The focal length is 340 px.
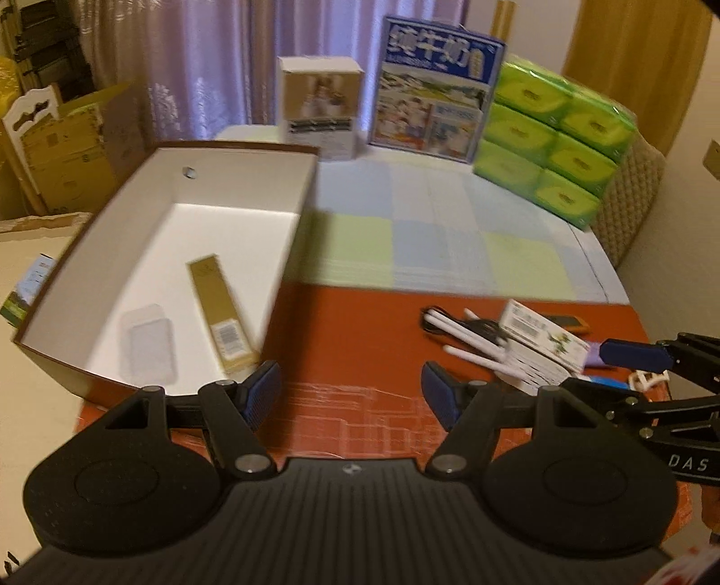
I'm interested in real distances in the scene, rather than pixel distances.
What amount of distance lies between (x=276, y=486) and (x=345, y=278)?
37.5 cm

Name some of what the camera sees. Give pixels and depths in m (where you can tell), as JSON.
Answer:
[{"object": "red mat", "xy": [356, 333], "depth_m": 0.374}, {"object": "printed packet", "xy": [542, 347], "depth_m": 0.341}, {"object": "clear plastic case", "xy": [149, 344]}, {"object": "open brown-walled box", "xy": [295, 225], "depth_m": 0.306}, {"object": "long gold carton", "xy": [223, 315], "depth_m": 0.298}]

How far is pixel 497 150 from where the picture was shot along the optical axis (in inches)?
22.15

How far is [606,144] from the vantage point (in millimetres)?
418

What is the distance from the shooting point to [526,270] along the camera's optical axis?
0.47m

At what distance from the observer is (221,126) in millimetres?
1466

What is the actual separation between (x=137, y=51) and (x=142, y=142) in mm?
622

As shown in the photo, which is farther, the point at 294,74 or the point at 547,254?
the point at 547,254

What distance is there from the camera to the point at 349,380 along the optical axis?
0.34 metres

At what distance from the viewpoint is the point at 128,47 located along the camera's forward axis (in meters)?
1.03

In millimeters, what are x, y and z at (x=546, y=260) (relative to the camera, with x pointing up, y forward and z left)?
(40, 484, -319)

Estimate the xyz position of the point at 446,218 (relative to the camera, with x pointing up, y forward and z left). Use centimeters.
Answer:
(10.9, 52.3, -15.4)

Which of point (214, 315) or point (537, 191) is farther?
point (537, 191)

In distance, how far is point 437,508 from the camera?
0.05m

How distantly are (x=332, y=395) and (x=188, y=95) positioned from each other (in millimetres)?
1638

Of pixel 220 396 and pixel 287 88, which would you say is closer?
pixel 220 396

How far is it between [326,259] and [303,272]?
0.04m

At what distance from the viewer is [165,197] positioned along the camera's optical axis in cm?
45.4
